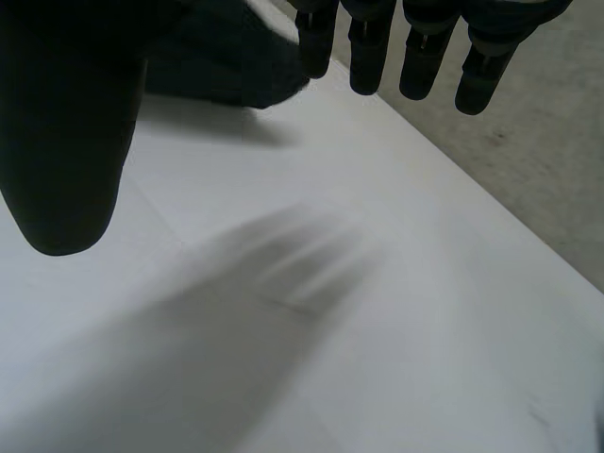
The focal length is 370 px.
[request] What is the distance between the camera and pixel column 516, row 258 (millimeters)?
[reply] It's 528mm away.
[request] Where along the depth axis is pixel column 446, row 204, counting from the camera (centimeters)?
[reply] Maybe 53.3cm.
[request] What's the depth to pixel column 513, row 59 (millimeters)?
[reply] About 550mm.
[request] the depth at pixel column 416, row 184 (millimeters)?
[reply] About 530mm from the camera.
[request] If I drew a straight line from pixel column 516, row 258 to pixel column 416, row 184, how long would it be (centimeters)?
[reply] 17.8cm or so.
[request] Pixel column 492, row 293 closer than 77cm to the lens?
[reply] Yes.
